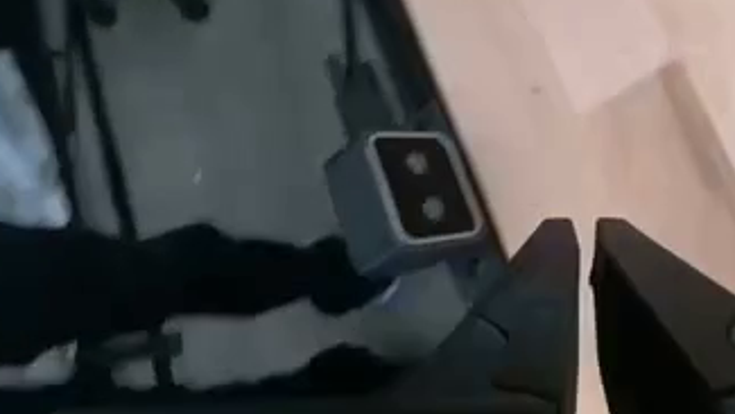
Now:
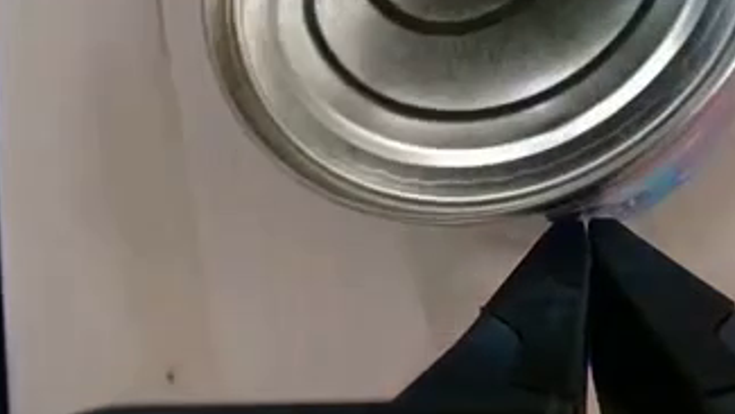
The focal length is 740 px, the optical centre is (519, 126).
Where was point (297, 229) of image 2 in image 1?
[587, 0]
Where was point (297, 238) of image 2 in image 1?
[588, 5]
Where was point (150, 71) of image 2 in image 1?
out of view
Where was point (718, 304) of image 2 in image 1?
on the gripper
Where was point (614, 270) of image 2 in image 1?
on the gripper
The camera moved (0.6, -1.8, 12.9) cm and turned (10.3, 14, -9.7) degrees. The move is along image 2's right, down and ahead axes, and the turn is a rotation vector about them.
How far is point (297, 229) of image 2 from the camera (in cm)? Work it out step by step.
Match in image 1: (587, 0)
Lens distortion: small
Without the rotation = (587, 0) rotated by (-10.3, -14, 9.7) degrees = (415, 132)
Disparity in x = 415 − 297 = 118 px
Pixels from centre = 415 − 519 = -104 px
Depth = (focal length × move right − pixels from centre × move ahead) ÷ disparity = (740 × 0.6 − (-104) × 12.9) ÷ 118 = (444 − (-1341.6)) ÷ 118 = 1785.6 ÷ 118 = 15.1 cm
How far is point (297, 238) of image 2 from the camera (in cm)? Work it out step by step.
Match in image 1: (588, 5)
Lens distortion: small
Without the rotation = (588, 5) rotated by (-10.3, -14, 9.7) degrees = (415, 137)
Disparity in x = 415 − 297 = 118 px
Pixels from centre = 415 − 519 = -104 px
Depth = (focal length × move right − pixels from centre × move ahead) ÷ disparity = (740 × 0.6 − (-104) × 12.9) ÷ 118 = (444 − (-1341.6)) ÷ 118 = 1785.6 ÷ 118 = 15.1 cm
